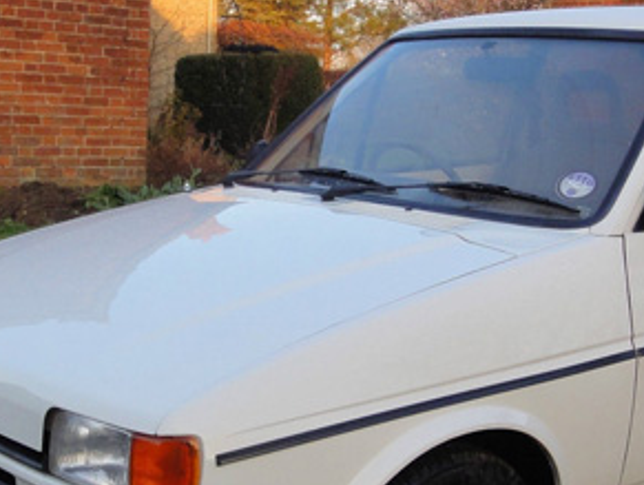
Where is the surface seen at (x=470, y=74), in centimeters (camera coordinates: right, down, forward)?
(46, -52, 364)

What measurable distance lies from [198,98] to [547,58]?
1492 centimetres

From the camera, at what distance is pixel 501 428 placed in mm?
2676

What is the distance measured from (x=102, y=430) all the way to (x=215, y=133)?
613 inches

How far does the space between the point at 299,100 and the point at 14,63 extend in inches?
321

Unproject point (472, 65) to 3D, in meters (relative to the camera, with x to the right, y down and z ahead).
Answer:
(0.47, -0.55, 3.68)

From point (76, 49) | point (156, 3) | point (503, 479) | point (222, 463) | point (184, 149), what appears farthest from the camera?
point (156, 3)

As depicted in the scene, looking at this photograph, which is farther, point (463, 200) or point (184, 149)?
point (184, 149)

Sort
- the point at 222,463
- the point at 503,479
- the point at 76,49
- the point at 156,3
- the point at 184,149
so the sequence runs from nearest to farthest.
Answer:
the point at 222,463
the point at 503,479
the point at 76,49
the point at 184,149
the point at 156,3

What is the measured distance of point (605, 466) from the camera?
2.96 metres

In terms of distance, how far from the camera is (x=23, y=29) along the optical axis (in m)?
10.7

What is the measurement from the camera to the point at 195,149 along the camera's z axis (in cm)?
1361

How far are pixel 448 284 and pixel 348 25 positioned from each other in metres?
49.7

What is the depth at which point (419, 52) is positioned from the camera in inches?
155

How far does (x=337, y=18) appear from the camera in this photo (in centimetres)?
5136

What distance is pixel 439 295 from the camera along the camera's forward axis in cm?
261

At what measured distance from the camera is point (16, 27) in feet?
34.9

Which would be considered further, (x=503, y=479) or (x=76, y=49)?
(x=76, y=49)

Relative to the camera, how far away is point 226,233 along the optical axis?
10.4 feet

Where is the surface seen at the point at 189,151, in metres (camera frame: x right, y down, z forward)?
(-1.48, -1.01, 13.25)

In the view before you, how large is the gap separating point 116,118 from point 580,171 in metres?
8.64

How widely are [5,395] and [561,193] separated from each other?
1510mm

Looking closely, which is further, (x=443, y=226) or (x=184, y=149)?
(x=184, y=149)
